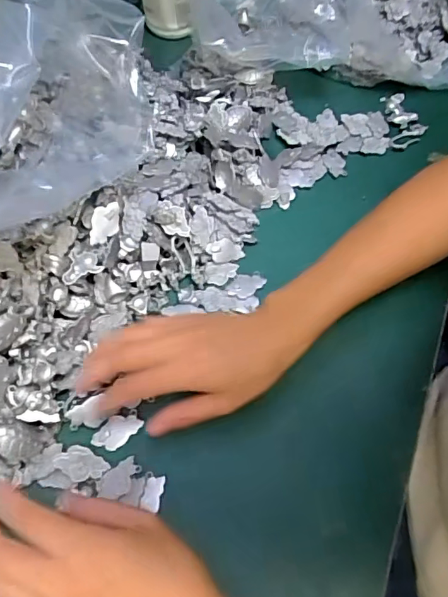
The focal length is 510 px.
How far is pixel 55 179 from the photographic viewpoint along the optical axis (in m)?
0.42

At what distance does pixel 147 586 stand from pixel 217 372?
125 mm

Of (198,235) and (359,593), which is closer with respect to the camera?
(359,593)

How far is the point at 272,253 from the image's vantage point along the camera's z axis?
1.562 ft

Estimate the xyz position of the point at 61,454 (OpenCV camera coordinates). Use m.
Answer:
(-0.117, 0.112, 0.388)

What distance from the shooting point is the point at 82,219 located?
426 millimetres

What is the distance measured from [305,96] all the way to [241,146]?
133 millimetres

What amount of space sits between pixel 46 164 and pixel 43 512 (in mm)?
265

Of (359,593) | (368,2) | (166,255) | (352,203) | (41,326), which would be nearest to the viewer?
(359,593)

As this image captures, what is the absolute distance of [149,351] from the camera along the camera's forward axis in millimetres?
361

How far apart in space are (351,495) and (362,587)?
2.22 inches

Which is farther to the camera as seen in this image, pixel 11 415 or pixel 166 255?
pixel 166 255

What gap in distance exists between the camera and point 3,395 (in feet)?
1.25

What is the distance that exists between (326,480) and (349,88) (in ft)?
1.39

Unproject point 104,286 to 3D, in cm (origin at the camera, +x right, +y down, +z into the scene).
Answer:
(-9.8, -1.1, 42.4)

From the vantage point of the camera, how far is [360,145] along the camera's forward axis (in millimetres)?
526

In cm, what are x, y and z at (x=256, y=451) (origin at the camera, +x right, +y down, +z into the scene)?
(2.6, 11.6, 40.1)

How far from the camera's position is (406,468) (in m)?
0.39

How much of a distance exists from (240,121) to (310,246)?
0.511 feet

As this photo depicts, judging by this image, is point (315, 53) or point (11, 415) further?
point (315, 53)

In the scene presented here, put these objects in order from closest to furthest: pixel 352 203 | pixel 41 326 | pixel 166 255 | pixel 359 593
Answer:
pixel 359 593 < pixel 41 326 < pixel 166 255 < pixel 352 203

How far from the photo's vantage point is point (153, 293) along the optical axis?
449mm

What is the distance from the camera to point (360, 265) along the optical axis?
374 mm
